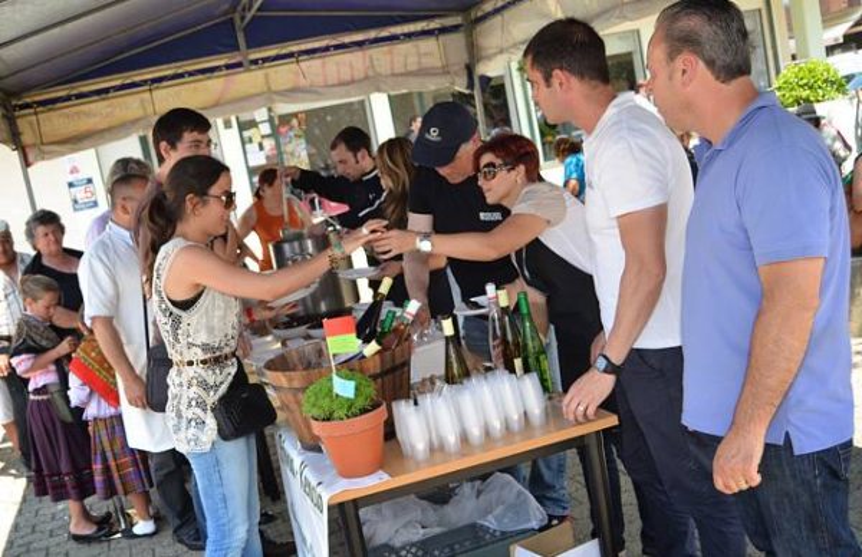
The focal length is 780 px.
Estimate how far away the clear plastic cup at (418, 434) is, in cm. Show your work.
Edges: (412, 400), (414, 459)
Actual size ≈ 15.5 cm
Size in pixels = sqrt((414 - 412)^2 + (459 - 400)^2) = 59 px
Distance = focal length * actual size / size in pixels = 780 * 15.5 / 59 = 204.9 cm
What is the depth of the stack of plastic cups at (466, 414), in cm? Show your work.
Edges: (461, 384), (478, 445)
Actual size ≈ 16.8 cm
Size in pixels = sqrt((478 - 461)^2 + (445 - 384)^2) = 63 px
Distance = focal length * actual size / size in pixels = 780 * 16.8 / 63 = 208.0 cm
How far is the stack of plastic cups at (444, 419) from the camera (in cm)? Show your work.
Edges: (439, 390), (453, 452)
Actual size ≈ 16.8 cm
Size in pixels = sqrt((453 - 439)^2 + (452 - 390)^2) = 64 px
Distance = focal length * actual size / size in pixels = 780 * 16.8 / 64 = 204.8 cm
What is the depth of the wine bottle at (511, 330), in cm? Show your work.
Edges: (505, 290), (513, 373)
Actual size ≈ 27.4 cm
Size in pixels = sqrt((513 - 505)^2 + (373 - 290)^2) = 83 px
Distance = focal length * actual size / size in pixels = 780 * 27.4 / 83 = 257.5 cm
